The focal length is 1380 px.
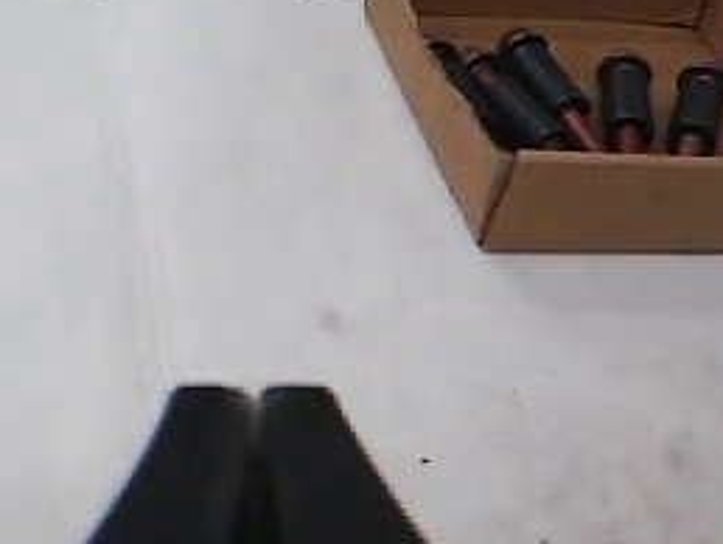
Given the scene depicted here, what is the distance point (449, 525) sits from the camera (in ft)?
1.21

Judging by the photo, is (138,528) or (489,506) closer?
(138,528)

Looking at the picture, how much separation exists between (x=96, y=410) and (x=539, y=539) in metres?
0.12

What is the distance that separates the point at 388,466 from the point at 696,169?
149 millimetres

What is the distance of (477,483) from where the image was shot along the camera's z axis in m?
0.38

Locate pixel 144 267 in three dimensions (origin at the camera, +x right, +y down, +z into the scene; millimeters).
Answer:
(-65, -1, 412)

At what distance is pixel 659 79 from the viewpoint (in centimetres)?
56.3

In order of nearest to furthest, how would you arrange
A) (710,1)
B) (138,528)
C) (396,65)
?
(138,528), (396,65), (710,1)

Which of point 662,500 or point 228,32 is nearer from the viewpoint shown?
point 662,500

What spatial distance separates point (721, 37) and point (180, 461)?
52.1 cm

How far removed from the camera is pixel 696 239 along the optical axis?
1.561 ft

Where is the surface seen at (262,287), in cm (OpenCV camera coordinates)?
(-3.0, 0.5, 41.8)

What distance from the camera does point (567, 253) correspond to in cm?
46.5

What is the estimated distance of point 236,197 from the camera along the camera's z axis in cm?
44.7

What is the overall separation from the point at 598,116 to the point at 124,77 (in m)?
0.18

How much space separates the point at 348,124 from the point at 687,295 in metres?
0.13

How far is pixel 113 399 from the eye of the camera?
37.2cm

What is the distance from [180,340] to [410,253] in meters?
0.09

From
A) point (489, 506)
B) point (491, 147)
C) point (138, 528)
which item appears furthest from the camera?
point (491, 147)

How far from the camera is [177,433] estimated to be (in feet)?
0.35

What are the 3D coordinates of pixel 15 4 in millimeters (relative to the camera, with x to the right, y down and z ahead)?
(-130, -100, 506)

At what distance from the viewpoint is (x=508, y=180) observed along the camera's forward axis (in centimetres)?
43.5

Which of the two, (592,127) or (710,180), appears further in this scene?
(592,127)
